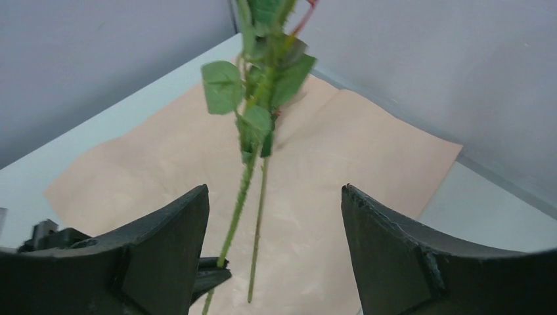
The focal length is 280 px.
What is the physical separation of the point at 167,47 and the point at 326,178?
1.674ft

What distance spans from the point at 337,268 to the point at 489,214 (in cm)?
24.8

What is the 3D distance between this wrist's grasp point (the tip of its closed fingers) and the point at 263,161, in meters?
0.37

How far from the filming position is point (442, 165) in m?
0.48

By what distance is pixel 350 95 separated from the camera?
23.02 inches

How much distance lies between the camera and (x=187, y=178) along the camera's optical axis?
0.51 m

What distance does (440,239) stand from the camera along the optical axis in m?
0.08

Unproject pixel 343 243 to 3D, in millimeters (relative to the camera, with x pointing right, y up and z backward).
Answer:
(98, -126, -421)

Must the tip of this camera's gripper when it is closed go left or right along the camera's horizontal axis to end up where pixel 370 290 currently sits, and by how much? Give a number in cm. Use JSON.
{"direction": "right", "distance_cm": 3.6}

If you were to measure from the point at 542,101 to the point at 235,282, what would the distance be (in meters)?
0.48

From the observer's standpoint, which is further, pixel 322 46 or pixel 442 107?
pixel 322 46

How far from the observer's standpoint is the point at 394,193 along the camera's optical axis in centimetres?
45.8

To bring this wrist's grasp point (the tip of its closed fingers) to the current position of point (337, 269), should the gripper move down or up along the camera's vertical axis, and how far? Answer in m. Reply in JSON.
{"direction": "down", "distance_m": 0.141}

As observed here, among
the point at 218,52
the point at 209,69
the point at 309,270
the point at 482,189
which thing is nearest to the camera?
the point at 209,69

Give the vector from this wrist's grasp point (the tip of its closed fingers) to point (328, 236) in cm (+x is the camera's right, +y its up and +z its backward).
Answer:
(7.9, -10.1, -27.9)

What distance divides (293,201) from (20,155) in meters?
0.60

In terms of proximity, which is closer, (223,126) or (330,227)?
(330,227)

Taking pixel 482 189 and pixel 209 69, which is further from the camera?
pixel 482 189

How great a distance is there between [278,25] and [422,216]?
40.5 cm

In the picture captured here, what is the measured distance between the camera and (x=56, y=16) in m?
0.52

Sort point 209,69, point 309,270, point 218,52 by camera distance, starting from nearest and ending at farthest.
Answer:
point 209,69 → point 309,270 → point 218,52

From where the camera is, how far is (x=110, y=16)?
0.57 m

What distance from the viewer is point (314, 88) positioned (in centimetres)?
61.1

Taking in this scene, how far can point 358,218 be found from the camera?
118mm

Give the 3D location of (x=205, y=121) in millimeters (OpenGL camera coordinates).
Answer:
(-148, 76, -586)

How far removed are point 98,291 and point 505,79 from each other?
0.50 meters

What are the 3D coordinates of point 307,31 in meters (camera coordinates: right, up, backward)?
(0.065, 0.276, -0.613)
